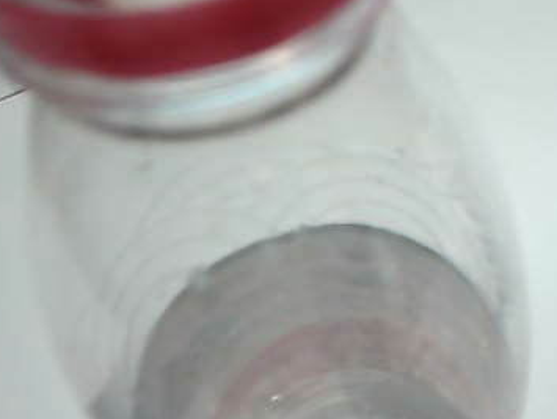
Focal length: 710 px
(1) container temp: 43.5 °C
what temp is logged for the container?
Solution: It's logged at 43.5 °C.
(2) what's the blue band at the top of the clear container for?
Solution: The band at the top is red, not blue, and I can't tell for sure what it's for.
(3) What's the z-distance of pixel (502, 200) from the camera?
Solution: about 11.1 inches
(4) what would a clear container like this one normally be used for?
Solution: It's normally used for holding and storing things like liquids or dry goods.
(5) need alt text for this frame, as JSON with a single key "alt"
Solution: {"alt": "Blurry close-up of a clear container against a pale background"}
